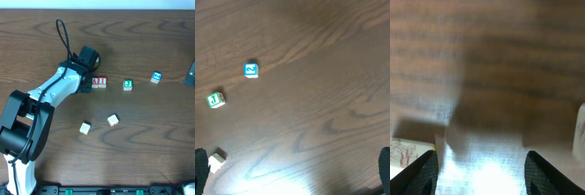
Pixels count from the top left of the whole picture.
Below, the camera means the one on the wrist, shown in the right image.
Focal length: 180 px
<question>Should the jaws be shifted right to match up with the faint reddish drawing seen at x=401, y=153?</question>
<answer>no</answer>
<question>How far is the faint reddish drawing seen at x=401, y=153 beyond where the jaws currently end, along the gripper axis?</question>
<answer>approximately 0.5 cm</answer>
